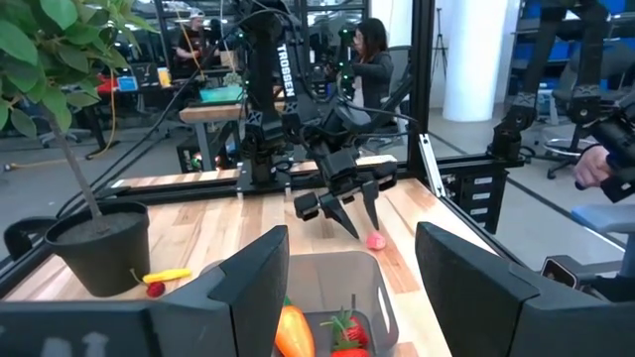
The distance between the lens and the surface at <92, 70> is 35.3 centimetres.
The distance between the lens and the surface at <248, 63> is 63.2 centimetres.
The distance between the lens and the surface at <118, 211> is 51.6 centimetres.
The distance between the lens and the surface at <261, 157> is 72.8 centimetres.
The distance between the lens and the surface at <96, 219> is 45.3 centimetres.
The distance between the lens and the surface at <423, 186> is 76.2 centimetres.
